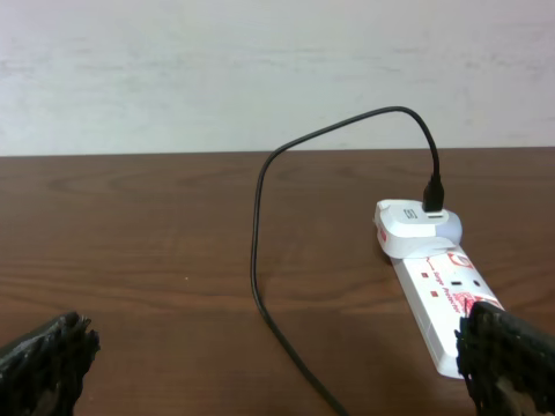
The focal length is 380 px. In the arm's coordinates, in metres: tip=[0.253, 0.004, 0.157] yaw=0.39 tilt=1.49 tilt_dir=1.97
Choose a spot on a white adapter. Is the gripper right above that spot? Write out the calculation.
White adapter: at (408, 225)
Going straight down, the gripper lands: below the image
Offset right in the image: about 0.118 m
Offset up in the image: about 0.215 m
Image right, in the arm's axes = (cos(yaw), sin(yaw)) = (cos(0.39), sin(0.39)) = (0.925, 0.380)
Image up, in the arm's axes = (-sin(yaw), cos(yaw)) = (-0.380, 0.925)
Move = offset right * image right + offset up * image up = 0.118 * (0.925, 0.380) + 0.215 * (-0.380, 0.925) = (0.027, 0.244) m
Goal = tip + move = (0.253, 0.004) + (0.027, 0.244) = (0.280, 0.248) m
Length of the move = sqrt(0.027^2 + 0.244^2) = 0.245 m
Lined up (within 0.02 m)? 0.245 >= 0.02, so no
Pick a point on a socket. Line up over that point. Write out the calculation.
Socket: at (438, 288)
Going straight down, the gripper lands: below the image
Offset right in the image: about 0.130 m
Offset up in the image: about 0.165 m
Image right, in the arm's axes = (cos(yaw), sin(yaw)) = (cos(0.39), sin(0.39)) = (0.925, 0.380)
Image up, in the arm's axes = (-sin(yaw), cos(yaw)) = (-0.380, 0.925)
Move = offset right * image right + offset up * image up = 0.130 * (0.925, 0.380) + 0.165 * (-0.380, 0.925) = (0.058, 0.202) m
Goal = tip + move = (0.253, 0.004) + (0.058, 0.202) = (0.311, 0.206) m
Length of the move = sqrt(0.058^2 + 0.202^2) = 0.210 m
Lined up before moving (within 0.02 m)? 0.210 >= 0.02, so no
